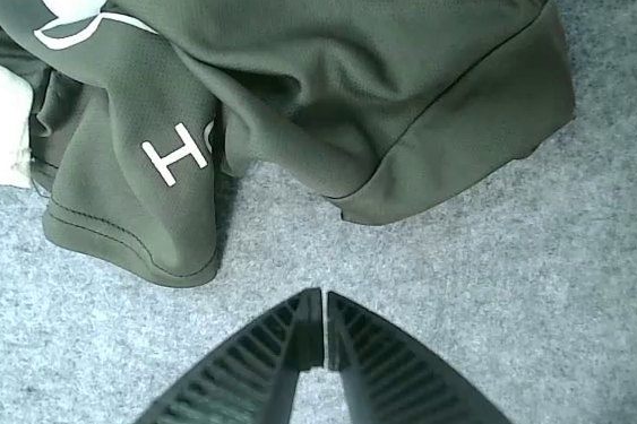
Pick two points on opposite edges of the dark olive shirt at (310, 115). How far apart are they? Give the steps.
Physical span: about 21.2 cm
Edge pixels: (32, 115), (571, 115)
Apparent span = 571 - 32 = 539 px
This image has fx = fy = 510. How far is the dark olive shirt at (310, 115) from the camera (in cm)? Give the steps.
Distance = focal length * physical span / apparent span = 510 * 21.2 / 539 = 20.1 cm
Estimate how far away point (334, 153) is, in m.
0.179
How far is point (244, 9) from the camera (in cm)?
17.5
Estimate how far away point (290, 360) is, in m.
0.110
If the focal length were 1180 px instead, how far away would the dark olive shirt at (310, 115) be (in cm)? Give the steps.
Distance = focal length * physical span / apparent span = 1180 * 21.2 / 539 = 46.4 cm
